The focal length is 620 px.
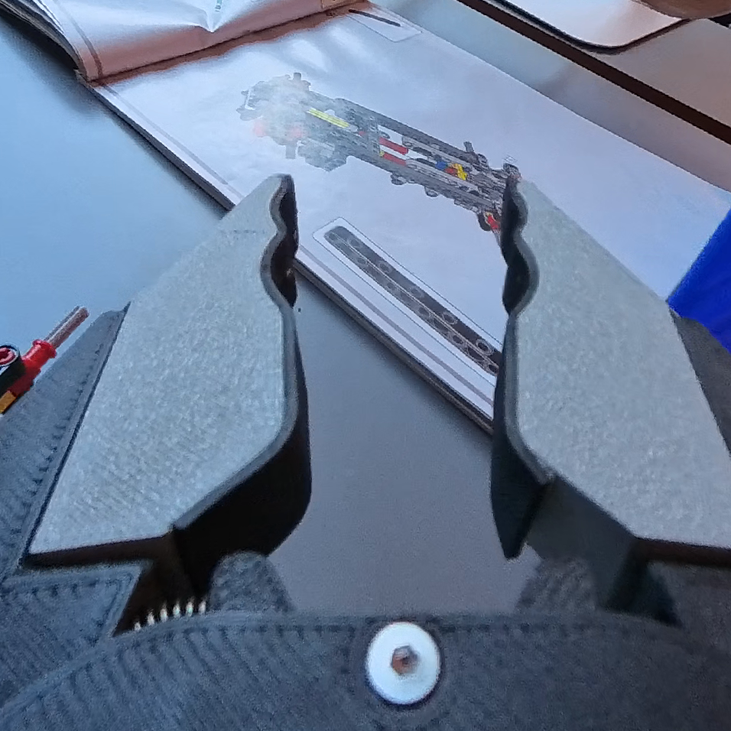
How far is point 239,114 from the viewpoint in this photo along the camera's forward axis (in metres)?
0.28

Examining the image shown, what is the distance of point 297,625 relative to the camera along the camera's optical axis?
0.06 m

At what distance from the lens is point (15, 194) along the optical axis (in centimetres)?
23.9

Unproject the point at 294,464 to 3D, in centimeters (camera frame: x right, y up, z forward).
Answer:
(-0.8, -1.1, 8.0)

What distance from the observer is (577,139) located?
303 mm

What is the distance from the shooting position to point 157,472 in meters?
0.07

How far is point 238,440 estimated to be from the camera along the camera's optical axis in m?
0.08

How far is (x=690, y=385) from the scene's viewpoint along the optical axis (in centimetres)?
8.1

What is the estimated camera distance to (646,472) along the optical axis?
0.237 feet

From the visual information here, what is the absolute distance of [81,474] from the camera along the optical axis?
0.245 feet
